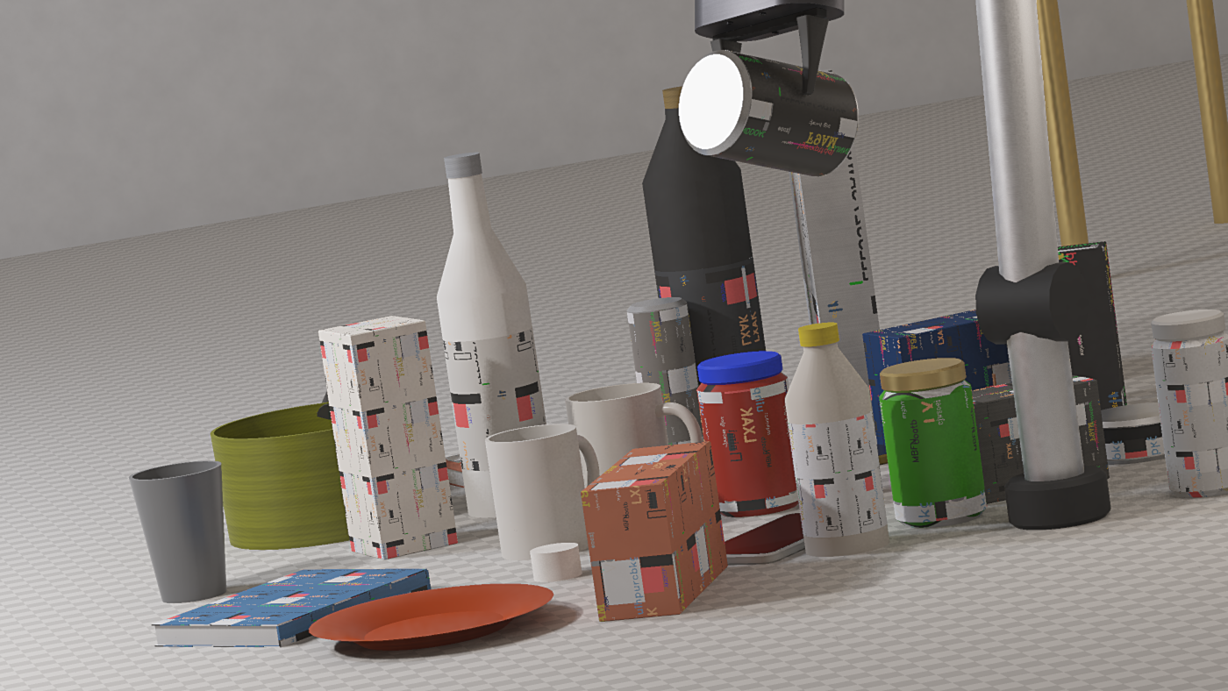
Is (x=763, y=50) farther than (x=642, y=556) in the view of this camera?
Yes

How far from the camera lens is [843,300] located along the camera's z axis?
14.214 ft

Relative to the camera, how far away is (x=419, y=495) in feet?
13.41

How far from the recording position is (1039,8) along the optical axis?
505.6cm

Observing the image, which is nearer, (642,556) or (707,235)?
(642,556)

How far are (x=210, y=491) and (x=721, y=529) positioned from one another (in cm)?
44.0

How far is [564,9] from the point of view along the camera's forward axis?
7.01 meters

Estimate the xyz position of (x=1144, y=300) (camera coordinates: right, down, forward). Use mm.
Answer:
(519, -44, 4928)

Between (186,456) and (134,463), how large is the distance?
50 millimetres

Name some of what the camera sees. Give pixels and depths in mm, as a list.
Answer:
- jar [748, 432]: 4022 mm
- can [767, 114]: 3477 mm

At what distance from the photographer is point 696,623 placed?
3635 mm

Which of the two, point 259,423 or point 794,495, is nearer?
point 794,495

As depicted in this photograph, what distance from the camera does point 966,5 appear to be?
23.504ft

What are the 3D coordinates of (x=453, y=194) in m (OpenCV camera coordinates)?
(-0.133, -0.126, 4.196)

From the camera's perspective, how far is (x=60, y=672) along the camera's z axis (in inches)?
149.37

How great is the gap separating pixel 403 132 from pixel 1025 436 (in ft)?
10.62

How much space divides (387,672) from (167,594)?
448 mm

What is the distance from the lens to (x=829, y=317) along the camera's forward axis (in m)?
4.33
